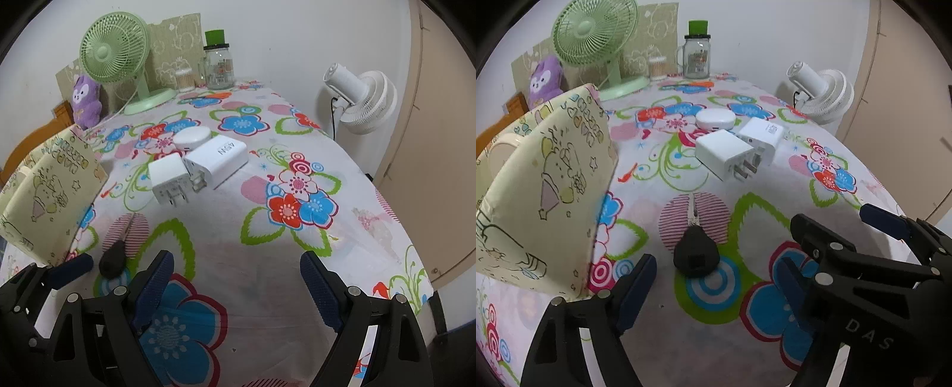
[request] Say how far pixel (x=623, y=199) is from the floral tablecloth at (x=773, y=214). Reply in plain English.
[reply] The direct distance between pixel (x=623, y=199) and the floral tablecloth at (x=773, y=214) works out to 0.133 m.
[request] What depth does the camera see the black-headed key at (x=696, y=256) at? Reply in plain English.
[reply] The camera sees the black-headed key at (x=696, y=256) at a depth of 0.117 m.
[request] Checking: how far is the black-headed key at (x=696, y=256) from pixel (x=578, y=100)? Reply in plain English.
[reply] Straight-line distance, the black-headed key at (x=696, y=256) to pixel (x=578, y=100): 0.147 m.
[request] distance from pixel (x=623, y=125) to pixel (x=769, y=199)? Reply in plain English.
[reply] In the real scene, pixel (x=623, y=125) and pixel (x=769, y=199) are separated by 0.244 m, point to point.
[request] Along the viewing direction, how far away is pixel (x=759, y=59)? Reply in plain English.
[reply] Pixel (x=759, y=59) appears at a camera distance of 0.534 m.
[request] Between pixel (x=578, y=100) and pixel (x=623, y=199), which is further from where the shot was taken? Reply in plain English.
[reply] Of pixel (x=623, y=199) and pixel (x=578, y=100), the one farther from the camera is pixel (x=623, y=199).
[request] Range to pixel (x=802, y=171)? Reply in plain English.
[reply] In camera coordinates, pixel (x=802, y=171) has a depth of 0.186 m.
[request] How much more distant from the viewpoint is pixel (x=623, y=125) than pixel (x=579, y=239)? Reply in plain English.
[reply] Relative to pixel (x=579, y=239), pixel (x=623, y=125) is further back by 0.142 m.
